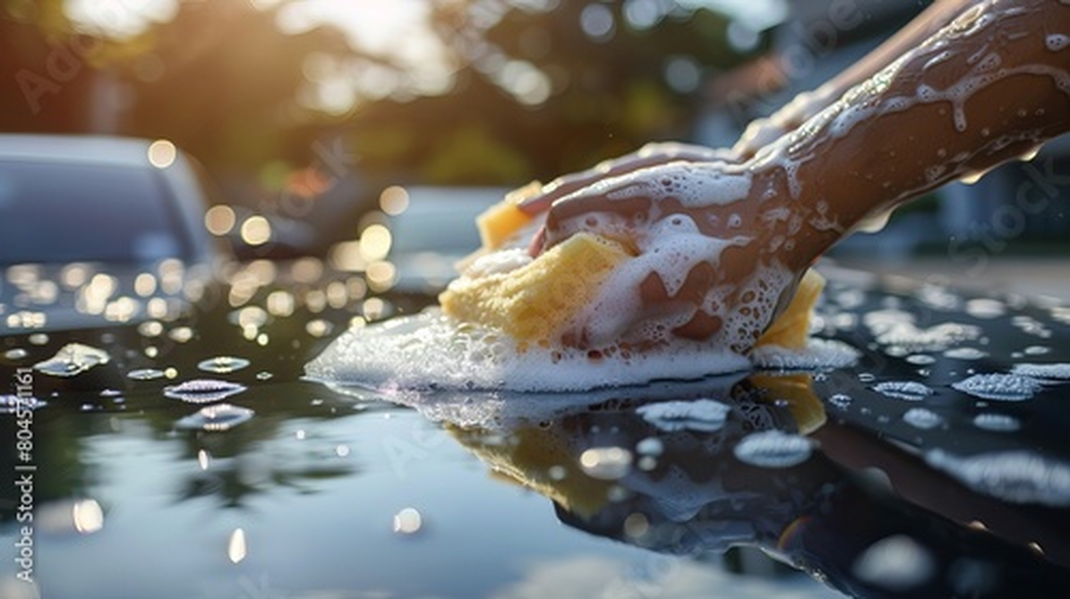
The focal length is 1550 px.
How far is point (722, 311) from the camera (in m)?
0.734
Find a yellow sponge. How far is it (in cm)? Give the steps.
Location: (536, 289)
Edge pixels: (446, 313), (628, 255)
Size in pixels = √((628 − 446)² + (313 − 255)²) = 191 px
True size ≈ 9.0 cm
Distance from the camera = focal length × true size / size in pixels = 1550 × 9.0 / 191 = 73.0 cm
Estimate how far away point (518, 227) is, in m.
0.880
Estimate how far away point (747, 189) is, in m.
0.744
